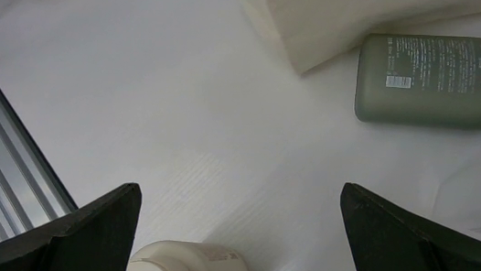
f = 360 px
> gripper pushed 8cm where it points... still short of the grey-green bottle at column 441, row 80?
yes
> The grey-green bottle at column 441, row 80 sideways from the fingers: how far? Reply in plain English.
Maybe 16.6cm to the right.
